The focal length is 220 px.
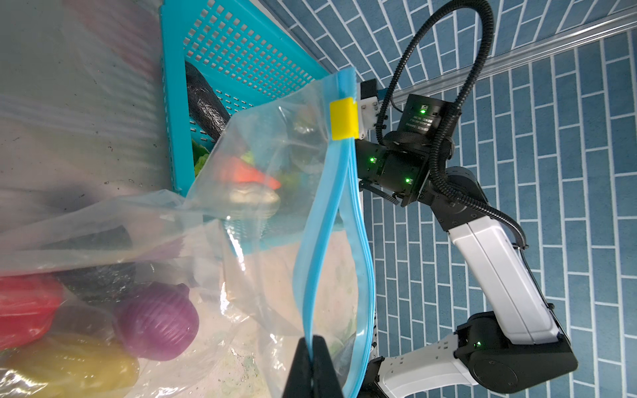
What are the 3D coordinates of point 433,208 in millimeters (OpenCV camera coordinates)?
(161, -10, 291)

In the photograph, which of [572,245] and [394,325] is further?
[394,325]

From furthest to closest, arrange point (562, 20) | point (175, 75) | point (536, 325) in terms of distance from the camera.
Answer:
point (562, 20)
point (536, 325)
point (175, 75)

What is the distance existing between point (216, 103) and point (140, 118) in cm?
8.4

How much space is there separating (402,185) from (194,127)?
0.928 ft

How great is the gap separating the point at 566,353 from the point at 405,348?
0.608 m

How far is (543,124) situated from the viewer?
1.937ft

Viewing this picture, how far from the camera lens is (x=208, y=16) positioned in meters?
0.244

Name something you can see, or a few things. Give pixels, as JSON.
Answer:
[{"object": "zipper", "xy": [321, 224]}, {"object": "yellow slider", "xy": [343, 119]}]

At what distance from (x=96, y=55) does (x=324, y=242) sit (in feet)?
1.016

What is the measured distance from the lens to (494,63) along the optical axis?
63.4 cm

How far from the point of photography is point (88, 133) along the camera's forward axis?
0.219 m

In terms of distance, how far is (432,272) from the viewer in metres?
0.740

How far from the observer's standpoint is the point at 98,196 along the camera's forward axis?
0.730ft

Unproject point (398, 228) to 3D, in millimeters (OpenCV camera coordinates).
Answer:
(318, 39, 802)

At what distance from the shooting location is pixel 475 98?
672 millimetres

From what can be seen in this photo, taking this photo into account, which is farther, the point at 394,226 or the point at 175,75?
the point at 394,226

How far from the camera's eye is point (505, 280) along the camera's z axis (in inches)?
11.02
